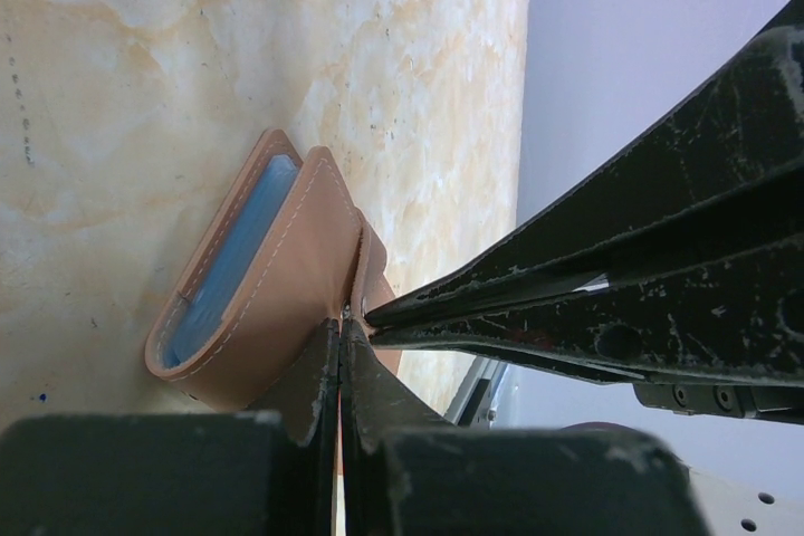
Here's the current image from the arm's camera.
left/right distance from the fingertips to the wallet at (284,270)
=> Left 1.4 centimeters
